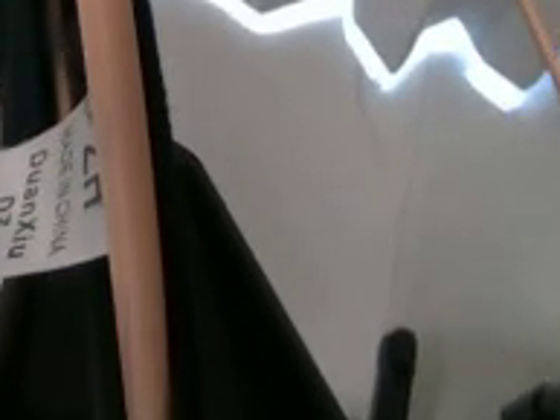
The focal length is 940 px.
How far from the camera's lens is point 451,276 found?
1.251 meters

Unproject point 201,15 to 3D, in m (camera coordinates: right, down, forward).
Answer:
(-0.109, -0.269, 1.303)

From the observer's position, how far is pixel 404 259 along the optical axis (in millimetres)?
1247

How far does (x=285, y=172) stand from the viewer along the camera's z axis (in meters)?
1.256

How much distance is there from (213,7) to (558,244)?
1.753 feet

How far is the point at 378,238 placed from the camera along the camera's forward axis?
1248 mm

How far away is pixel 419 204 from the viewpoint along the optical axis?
50.05 inches

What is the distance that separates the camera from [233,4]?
4.256 feet

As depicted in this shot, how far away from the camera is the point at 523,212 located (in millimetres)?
1290

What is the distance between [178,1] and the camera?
1.301 metres

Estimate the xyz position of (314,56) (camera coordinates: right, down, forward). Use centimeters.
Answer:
(4.1, -20.8, 131.2)

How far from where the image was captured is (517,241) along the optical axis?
50.29 inches

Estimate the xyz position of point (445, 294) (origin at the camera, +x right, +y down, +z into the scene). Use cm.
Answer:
(19.3, 10.3, 124.3)
